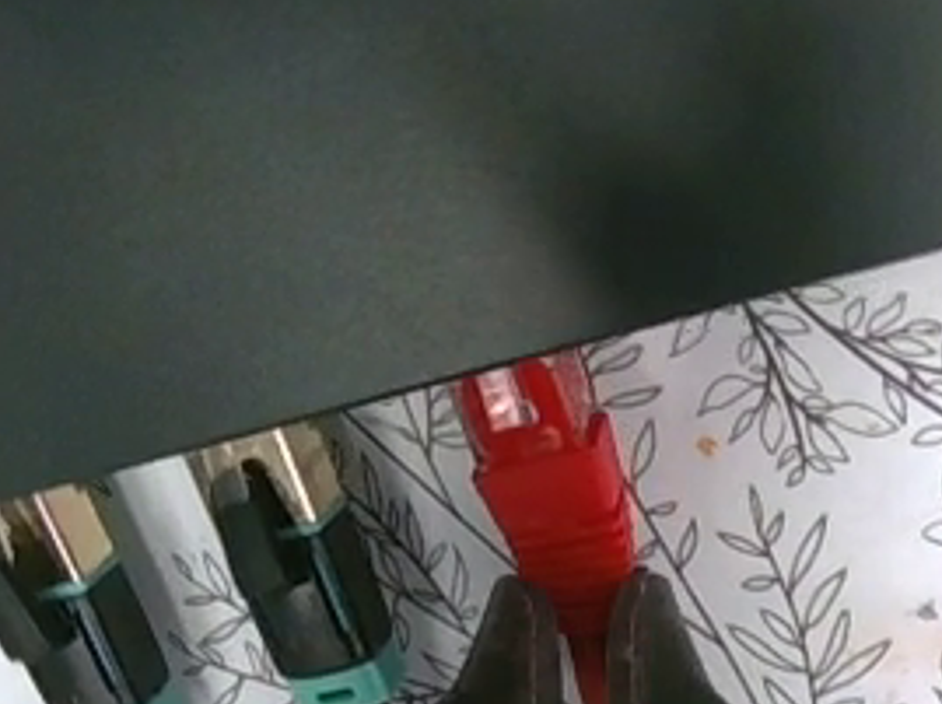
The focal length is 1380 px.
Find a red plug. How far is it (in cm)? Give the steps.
Location: (551, 481)
Edges: (519, 566), (631, 537)
Size in pixels = √((631 - 519)² + (566 - 537)²) = 116 px
Actual size ≈ 1.2 cm
Distance = focal length · actual size / size in pixels = 1380 · 1.2 / 116 = 14.3 cm
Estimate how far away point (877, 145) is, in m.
0.111
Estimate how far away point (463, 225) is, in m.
0.117
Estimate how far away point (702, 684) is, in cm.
10.9
